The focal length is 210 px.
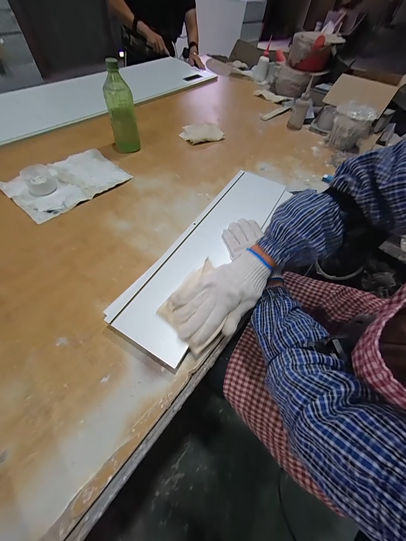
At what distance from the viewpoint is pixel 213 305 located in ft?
1.100

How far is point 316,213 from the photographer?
0.996 ft

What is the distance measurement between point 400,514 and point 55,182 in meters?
0.765

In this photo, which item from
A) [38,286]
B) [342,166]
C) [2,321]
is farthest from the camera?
[38,286]

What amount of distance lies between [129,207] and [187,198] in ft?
0.526

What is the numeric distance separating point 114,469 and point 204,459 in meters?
0.864

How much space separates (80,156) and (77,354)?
0.602 meters

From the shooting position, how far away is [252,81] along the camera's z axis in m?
1.177

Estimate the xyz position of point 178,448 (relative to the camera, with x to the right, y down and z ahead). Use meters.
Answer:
(-0.106, 0.774, 0.912)

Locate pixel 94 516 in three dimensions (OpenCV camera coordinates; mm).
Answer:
(-131, 298, 254)

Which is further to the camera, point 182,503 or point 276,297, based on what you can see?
point 182,503

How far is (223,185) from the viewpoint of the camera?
2.053 ft

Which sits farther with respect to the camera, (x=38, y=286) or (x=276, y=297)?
(x=38, y=286)

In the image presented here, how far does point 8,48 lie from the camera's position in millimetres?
1085

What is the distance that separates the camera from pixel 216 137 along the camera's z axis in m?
0.775

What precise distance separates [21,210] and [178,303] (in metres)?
0.470

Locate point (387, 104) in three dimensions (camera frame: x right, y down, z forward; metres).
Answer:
(0.728, -0.656, 0.816)

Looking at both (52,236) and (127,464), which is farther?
(52,236)

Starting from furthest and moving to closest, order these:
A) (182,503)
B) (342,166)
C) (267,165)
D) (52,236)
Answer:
(182,503) > (267,165) > (52,236) > (342,166)

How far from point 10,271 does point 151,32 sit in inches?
62.35

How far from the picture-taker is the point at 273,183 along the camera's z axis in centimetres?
60.9

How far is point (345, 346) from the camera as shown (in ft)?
0.974

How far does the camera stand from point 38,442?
275 millimetres
